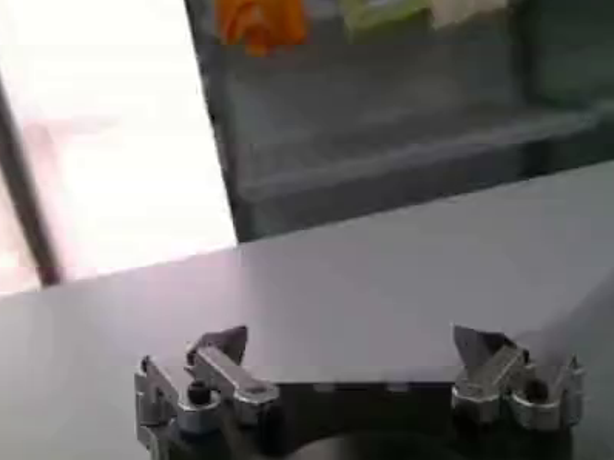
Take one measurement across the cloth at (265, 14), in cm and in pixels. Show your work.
Real size ≈ 18.2 cm
Endpoints: (216, 22), (303, 8)
Size in the image = √((303 − 216)² + (22 − 8)²) = 88 px
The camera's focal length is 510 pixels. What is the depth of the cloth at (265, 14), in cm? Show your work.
Depth = focal length × real size ÷ size in the image = 510 × 18.2 ÷ 88 = 105.5 cm
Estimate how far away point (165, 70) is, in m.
1.587
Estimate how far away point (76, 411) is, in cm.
35.5
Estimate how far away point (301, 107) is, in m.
1.479
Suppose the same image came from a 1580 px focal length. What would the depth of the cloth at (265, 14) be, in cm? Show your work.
Depth = focal length × real size ÷ size in the image = 1580 × 18.2 ÷ 88 = 326.8 cm
